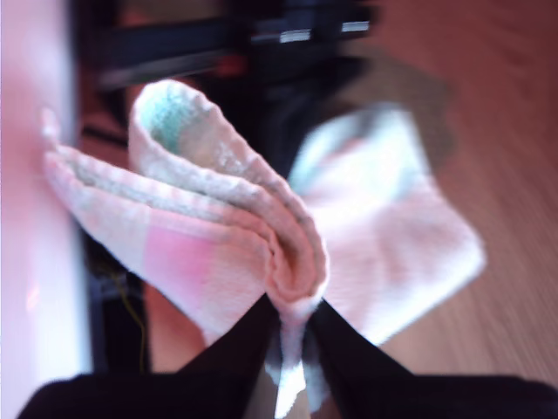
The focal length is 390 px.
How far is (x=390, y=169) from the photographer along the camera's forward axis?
0.232m

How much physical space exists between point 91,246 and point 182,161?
0.336ft

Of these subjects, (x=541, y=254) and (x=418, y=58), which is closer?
(x=541, y=254)

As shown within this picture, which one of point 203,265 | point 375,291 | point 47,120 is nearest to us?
point 203,265

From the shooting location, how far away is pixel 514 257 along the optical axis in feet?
0.776

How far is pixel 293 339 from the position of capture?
109 mm

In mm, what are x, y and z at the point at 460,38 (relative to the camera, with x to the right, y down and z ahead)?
(129, -126, 290)

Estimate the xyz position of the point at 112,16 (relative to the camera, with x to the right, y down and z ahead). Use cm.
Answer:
(-11.7, -13.3, 27.0)

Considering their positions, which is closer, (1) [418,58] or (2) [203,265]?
(2) [203,265]

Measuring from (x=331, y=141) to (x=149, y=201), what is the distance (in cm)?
12.4

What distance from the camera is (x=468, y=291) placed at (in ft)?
0.741

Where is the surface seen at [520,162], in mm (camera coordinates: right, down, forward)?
(154, -32, 260)

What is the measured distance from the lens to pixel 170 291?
14.1cm

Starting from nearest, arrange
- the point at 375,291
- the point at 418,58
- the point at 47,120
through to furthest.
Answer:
1. the point at 375,291
2. the point at 47,120
3. the point at 418,58

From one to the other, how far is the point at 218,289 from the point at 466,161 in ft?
0.630

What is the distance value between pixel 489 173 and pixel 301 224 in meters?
0.177

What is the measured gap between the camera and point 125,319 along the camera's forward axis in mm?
203

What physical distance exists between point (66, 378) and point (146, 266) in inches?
3.74

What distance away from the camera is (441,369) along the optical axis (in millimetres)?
210

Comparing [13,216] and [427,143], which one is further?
[427,143]

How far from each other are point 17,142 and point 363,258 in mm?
210

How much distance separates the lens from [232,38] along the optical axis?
6.18 inches

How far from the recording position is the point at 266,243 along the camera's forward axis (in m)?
0.131
